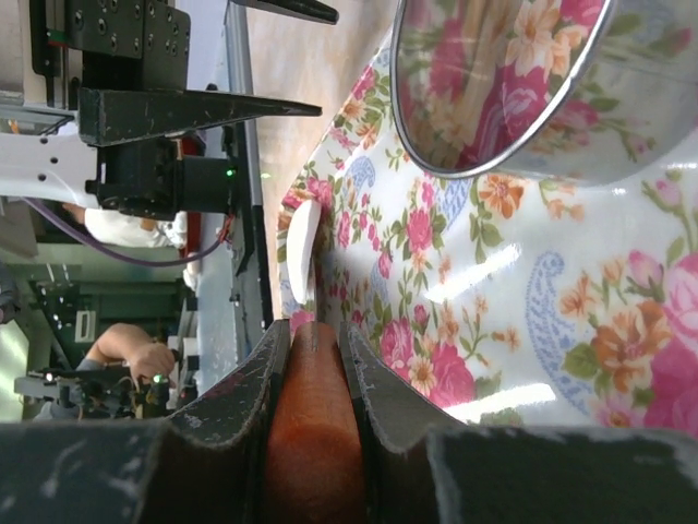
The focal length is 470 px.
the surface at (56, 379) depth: 39.5 inches
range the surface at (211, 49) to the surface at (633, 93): 30.3 inches
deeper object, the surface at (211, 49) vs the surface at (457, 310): the surface at (211, 49)
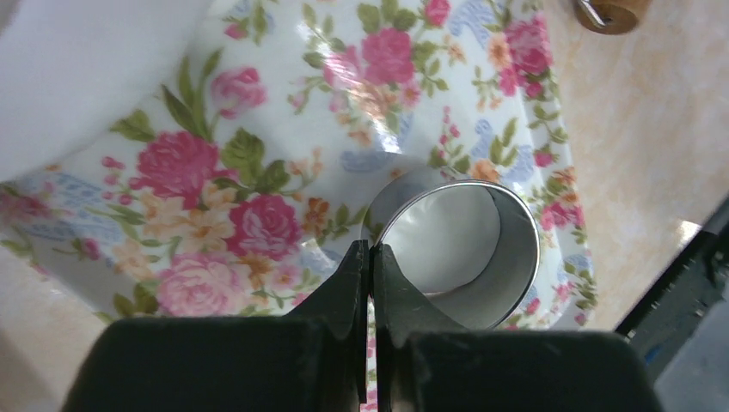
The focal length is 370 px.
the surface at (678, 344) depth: 16.5 inches
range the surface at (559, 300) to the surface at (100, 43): 11.8 inches
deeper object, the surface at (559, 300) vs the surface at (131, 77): the surface at (559, 300)
